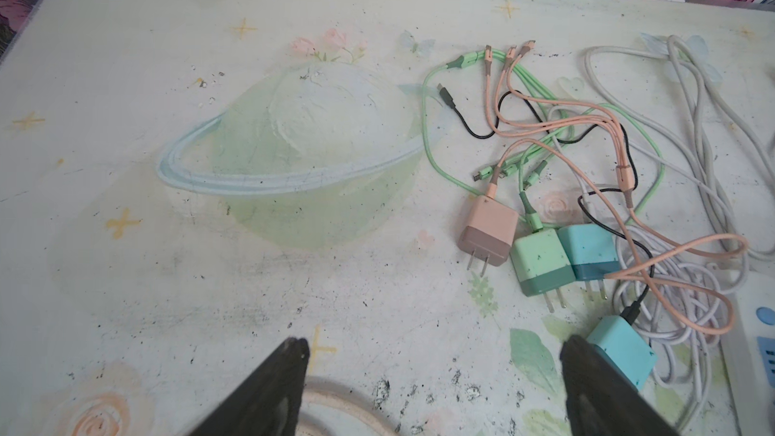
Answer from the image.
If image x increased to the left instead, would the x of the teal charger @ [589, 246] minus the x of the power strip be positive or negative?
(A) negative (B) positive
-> (B) positive
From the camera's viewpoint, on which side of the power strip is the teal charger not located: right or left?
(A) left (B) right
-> (B) right
